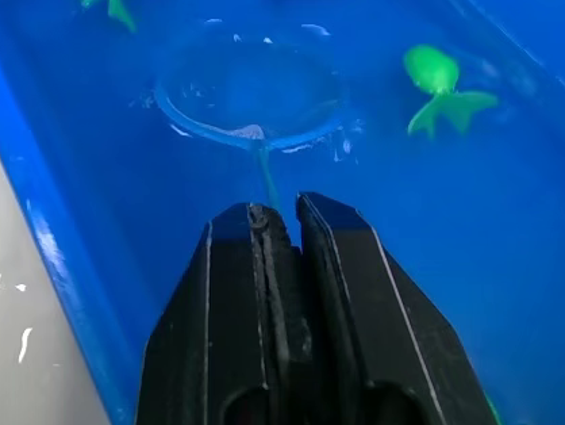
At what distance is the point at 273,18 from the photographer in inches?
8.32

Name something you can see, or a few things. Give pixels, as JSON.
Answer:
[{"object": "net", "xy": [252, 92]}]

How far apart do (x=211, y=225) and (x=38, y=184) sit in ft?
0.226

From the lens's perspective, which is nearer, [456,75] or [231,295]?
[231,295]

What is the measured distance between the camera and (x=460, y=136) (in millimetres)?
196

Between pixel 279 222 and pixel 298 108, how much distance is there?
0.118 meters

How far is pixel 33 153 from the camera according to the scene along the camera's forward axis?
0.422 feet

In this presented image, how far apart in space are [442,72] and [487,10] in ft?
0.130

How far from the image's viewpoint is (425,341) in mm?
62

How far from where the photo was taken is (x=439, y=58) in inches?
7.61

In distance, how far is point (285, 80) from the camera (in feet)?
0.653

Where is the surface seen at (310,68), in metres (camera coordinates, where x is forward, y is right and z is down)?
(0.202, 0.011, -0.056)

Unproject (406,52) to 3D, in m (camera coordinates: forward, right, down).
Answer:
(0.207, 0.049, -0.063)

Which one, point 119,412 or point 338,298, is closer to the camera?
point 338,298

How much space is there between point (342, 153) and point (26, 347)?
0.135 metres

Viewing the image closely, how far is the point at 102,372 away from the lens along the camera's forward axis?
108 millimetres

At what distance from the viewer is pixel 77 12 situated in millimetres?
211

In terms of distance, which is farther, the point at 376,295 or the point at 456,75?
the point at 456,75
